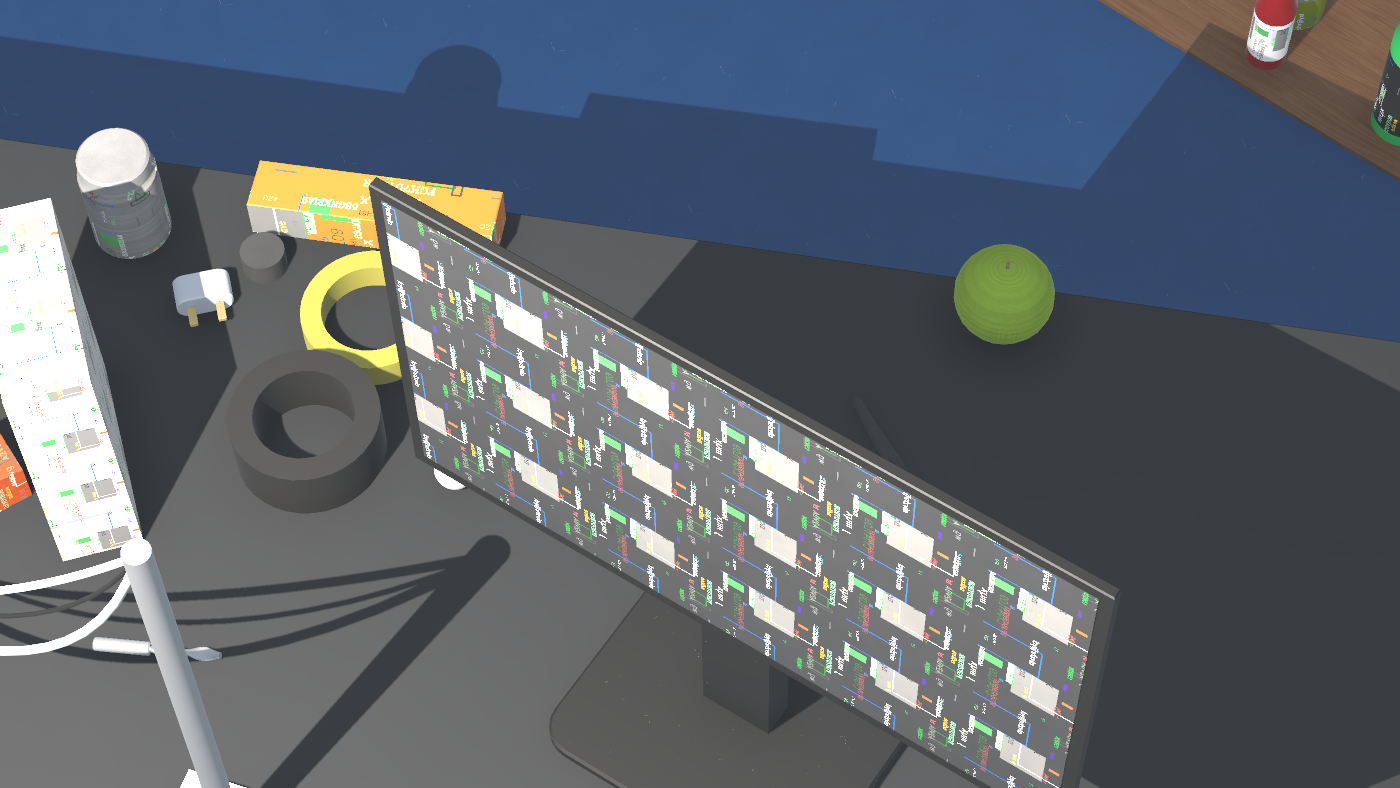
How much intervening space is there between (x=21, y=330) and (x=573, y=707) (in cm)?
46.5

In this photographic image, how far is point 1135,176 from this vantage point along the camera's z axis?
334.4cm

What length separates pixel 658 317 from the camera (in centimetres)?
237.0

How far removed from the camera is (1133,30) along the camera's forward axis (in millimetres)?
3451

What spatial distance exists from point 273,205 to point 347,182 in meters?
0.060

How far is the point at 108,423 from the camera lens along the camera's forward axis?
2.185 m

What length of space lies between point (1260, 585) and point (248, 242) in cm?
81.2

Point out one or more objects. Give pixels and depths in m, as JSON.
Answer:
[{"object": "plug", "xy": [203, 294], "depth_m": 2.359}]

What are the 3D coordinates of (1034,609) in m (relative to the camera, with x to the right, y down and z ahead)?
(0.193, 0.124, 1.777)

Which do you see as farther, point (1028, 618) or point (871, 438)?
point (871, 438)

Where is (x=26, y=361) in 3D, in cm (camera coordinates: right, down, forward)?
(-45.7, -2.2, 209.3)

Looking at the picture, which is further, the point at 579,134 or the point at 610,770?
the point at 579,134

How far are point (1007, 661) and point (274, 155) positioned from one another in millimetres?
1711

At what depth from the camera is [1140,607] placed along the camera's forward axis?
223.1 centimetres

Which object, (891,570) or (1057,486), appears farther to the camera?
(1057,486)

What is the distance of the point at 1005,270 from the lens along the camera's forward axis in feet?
7.560

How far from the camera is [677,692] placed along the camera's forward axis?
2.187 m

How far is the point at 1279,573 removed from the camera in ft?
7.363
